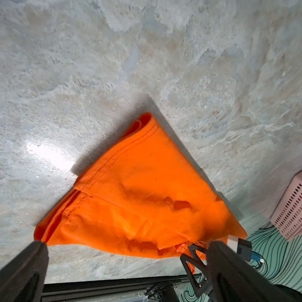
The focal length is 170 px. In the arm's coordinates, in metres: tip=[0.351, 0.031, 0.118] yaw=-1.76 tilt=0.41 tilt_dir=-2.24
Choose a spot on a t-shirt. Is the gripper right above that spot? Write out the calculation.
T-shirt: pixel (150, 196)
Where the gripper would land: (90, 143)
Offset right in the image ≈ 0.075 m
Offset up in the image ≈ -0.104 m
Image right, in the arm's axes = (cos(yaw), sin(yaw)) = (cos(-1.76), sin(-1.76)) = (-0.188, -0.982)
Image up, in the arm's axes = (-sin(yaw), cos(yaw)) = (0.982, -0.188)
Move = offset right × image right + offset up × image up = 0.075 × (-0.188, -0.982) + (-0.104) × (0.982, -0.188) = (-0.116, -0.054) m
Target = tip + move = (0.351, 0.031) + (-0.116, -0.054) = (0.235, -0.023) m
Distance to move = √((-0.116)² + (-0.054)²) = 0.128 m
Lined up (within 0.02 m)? 0.128 ≥ 0.02, so no
